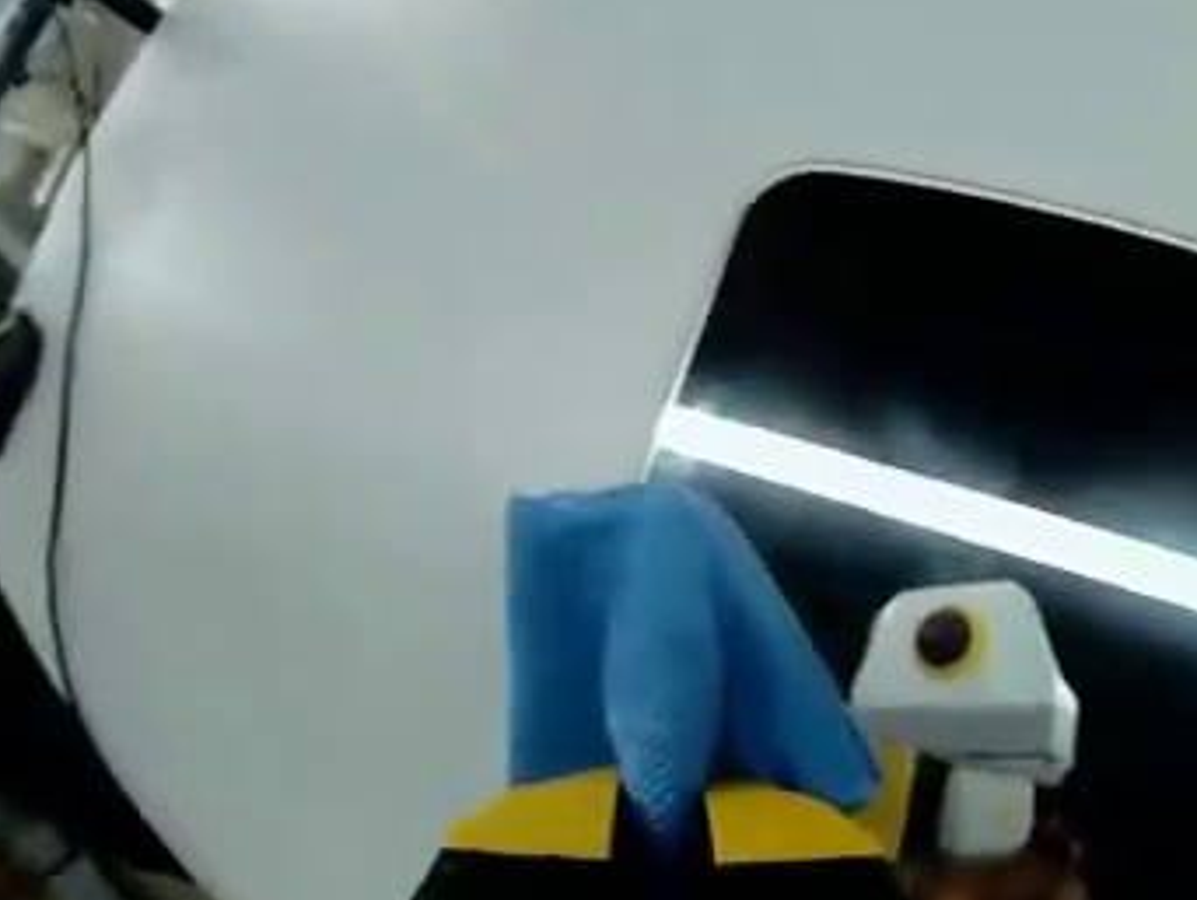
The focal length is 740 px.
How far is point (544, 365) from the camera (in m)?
0.18
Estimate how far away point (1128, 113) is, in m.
0.13
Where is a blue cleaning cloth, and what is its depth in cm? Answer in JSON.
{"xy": [670, 670], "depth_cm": 11.1}
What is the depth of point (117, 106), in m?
0.41
